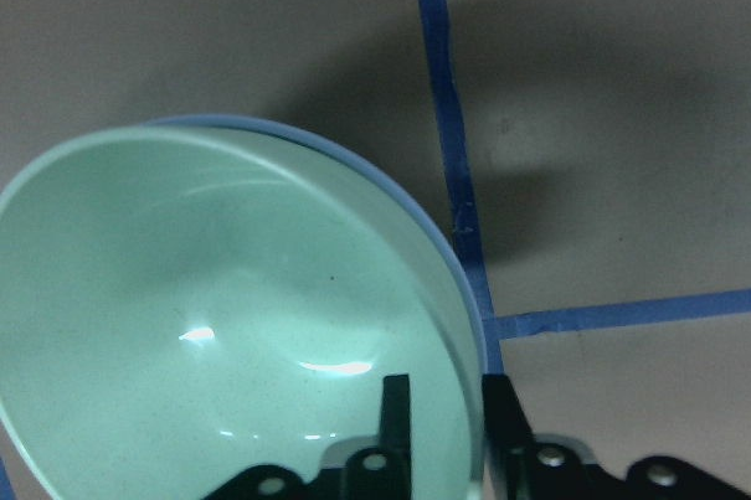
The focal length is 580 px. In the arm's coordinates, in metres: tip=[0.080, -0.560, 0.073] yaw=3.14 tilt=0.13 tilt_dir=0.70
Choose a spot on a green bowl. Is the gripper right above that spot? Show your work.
Green bowl: pixel (216, 289)
Spot straight below the gripper: (448, 350)
Gap right in the image: about -0.090 m
Gap up in the image: about 0.014 m
Image right, in the arm's axes = (cos(yaw), sin(yaw)) = (cos(3.14), sin(3.14)) = (-1.000, 0.002)
Image up, in the arm's axes = (-sin(yaw), cos(yaw)) = (-0.002, -1.000)
Move = gap right * image right + gap up * image up = -0.090 * (-1.000, 0.002) + 0.014 * (-0.002, -1.000) = (0.090, -0.014) m
Goal = tip + move = (0.080, -0.560) + (0.090, -0.014) = (0.170, -0.574) m
Distance to move = sqrt(0.090^2 + (-0.014)^2) = 0.091 m
Lined up (within 0.02 m)? 0.091 >= 0.02, so no
